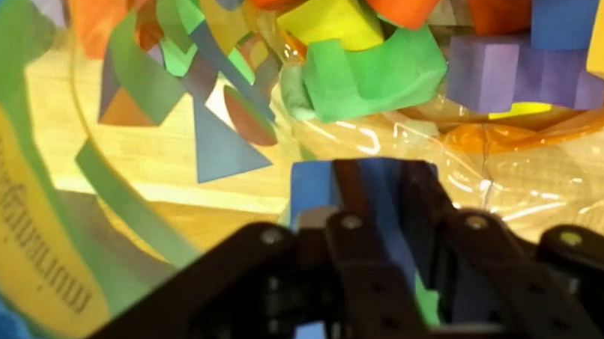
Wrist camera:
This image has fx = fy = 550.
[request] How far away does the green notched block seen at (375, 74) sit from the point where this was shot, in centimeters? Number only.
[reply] 31.2
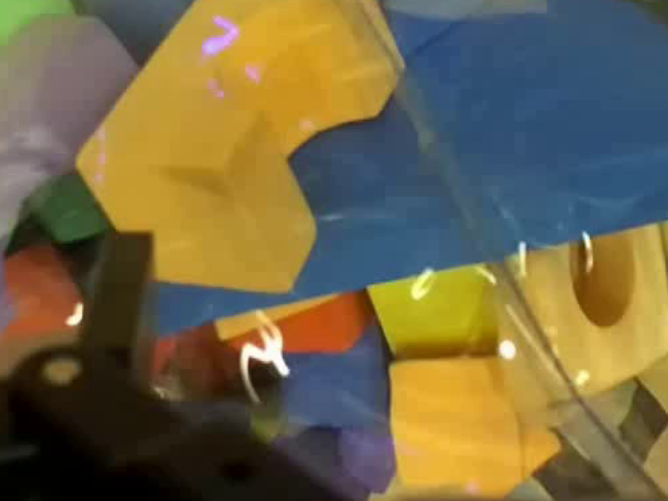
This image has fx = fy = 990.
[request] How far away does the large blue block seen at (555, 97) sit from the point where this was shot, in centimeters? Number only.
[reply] 23.4
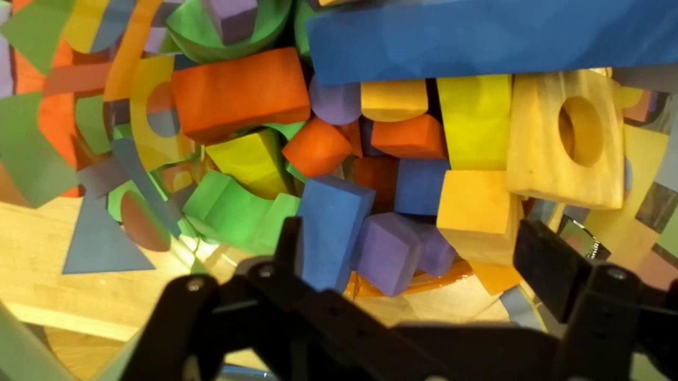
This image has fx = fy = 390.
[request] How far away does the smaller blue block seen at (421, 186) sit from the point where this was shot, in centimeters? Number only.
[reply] 26.2
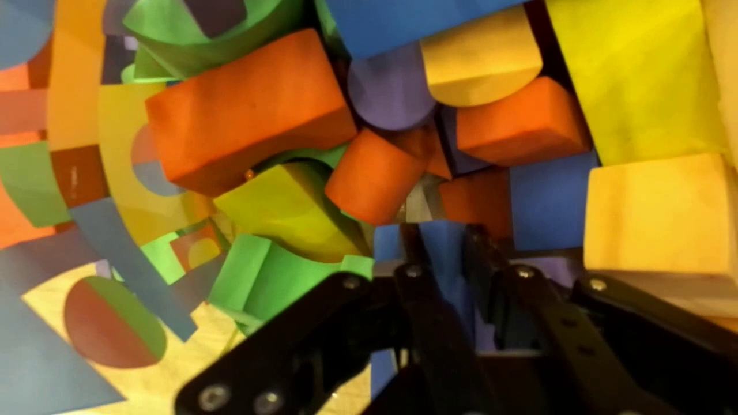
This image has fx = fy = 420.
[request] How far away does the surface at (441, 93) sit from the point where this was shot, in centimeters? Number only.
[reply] 15.0
